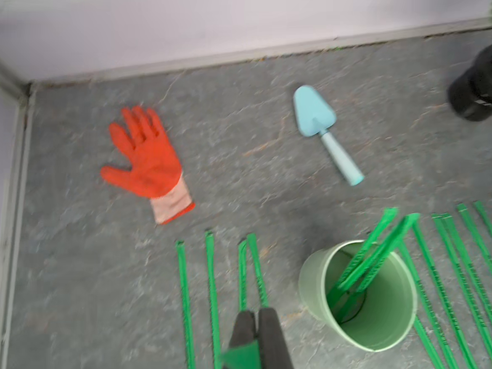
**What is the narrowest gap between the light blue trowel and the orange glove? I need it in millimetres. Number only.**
230

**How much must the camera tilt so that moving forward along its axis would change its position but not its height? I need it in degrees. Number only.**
74

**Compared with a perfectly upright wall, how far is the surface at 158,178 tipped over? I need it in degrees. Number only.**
89

